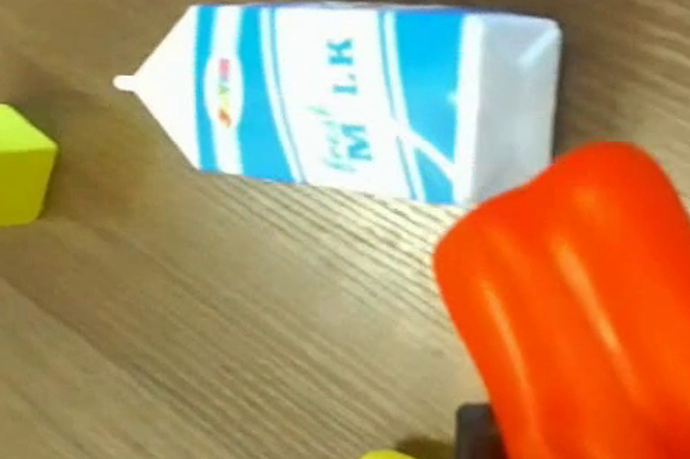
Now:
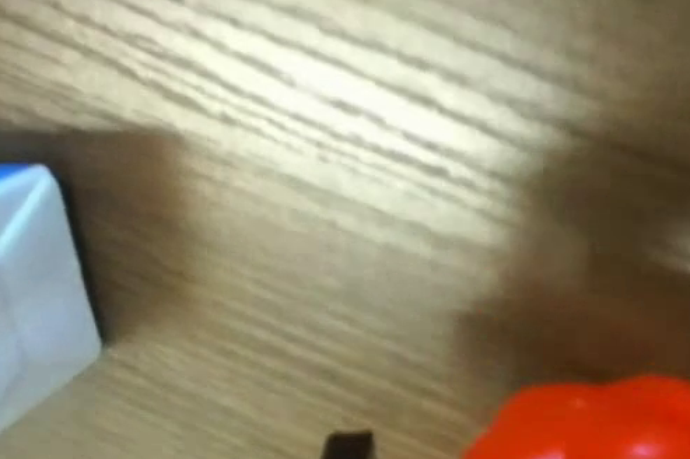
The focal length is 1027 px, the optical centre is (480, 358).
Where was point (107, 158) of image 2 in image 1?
[600, 22]
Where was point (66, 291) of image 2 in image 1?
[541, 121]
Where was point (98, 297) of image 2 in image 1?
[559, 135]
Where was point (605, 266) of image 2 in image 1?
out of view
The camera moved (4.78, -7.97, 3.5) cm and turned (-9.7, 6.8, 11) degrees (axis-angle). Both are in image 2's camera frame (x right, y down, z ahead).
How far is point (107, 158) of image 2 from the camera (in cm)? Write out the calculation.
Match in image 1: (600, 22)
Lens distortion: small
Corrected for the turn = (600, 22) rotated by (9.7, -6.8, -11) degrees = (394, -188)
Disparity in y = -188 - 158 = -346 px
Pixels from centre = -188 - 358 = -546 px
Depth = (focal length · move down - pixels from centre · move ahead) / disparity = (1027 · (-7.97) - (-546) · 3.5) / (-346) = (-8185.19 - (-1911)) / (-346) = -6274.19 / (-346) = 18.1 cm
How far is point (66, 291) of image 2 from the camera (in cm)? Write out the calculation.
Match in image 1: (541, 121)
Lens distortion: small
Corrected for the turn = (541, 121) rotated by (9.7, -6.8, -11) degrees = (353, -67)
Disparity in y = -67 - 291 = -358 px
Pixels from centre = -67 - 358 = -425 px
Depth = (focal length · move down - pixels from centre · move ahead) / disparity = (1027 · (-7.97) - (-425) · 3.5) / (-358) = (-8185.19 - (-1487.5)) / (-358) = -6697.69 / (-358) = 18.7 cm
